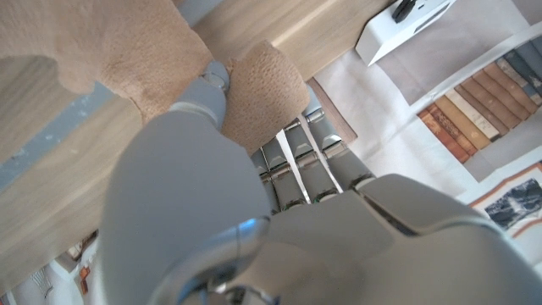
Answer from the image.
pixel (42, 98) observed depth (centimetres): 13.7
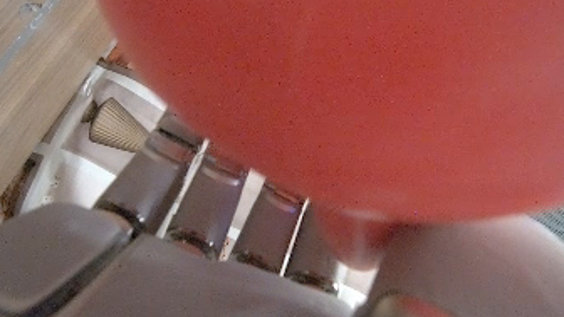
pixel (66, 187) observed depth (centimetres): 57.6
